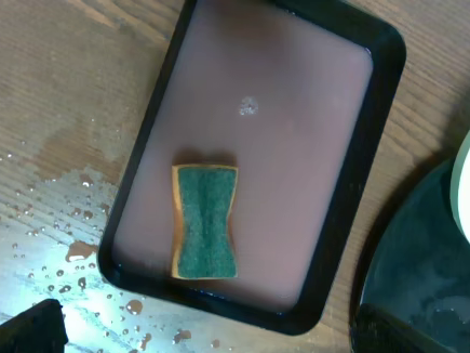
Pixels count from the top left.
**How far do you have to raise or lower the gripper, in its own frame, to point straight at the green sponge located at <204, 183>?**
Down by 4.2 cm

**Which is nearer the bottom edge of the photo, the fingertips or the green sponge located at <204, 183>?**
The fingertips

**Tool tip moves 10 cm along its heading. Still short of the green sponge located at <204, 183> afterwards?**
Yes

